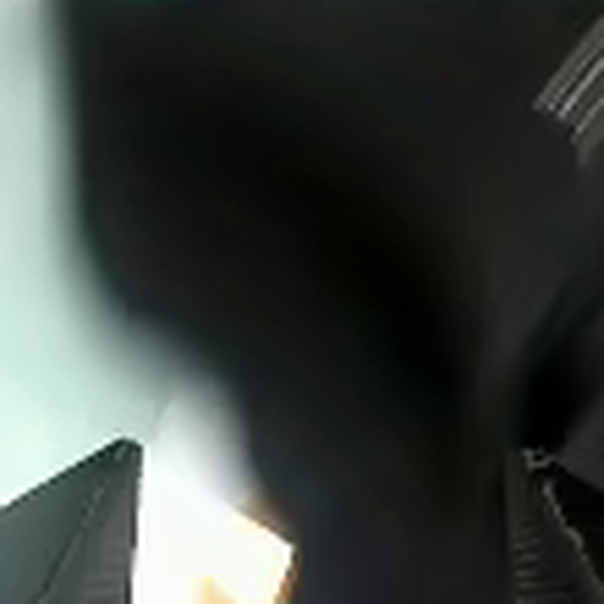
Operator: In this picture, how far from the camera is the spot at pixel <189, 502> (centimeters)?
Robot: 28.5
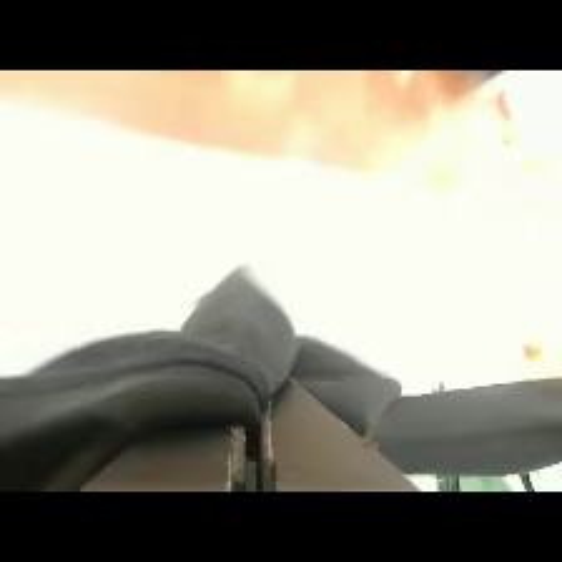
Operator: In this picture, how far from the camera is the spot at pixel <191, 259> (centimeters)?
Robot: 70.6
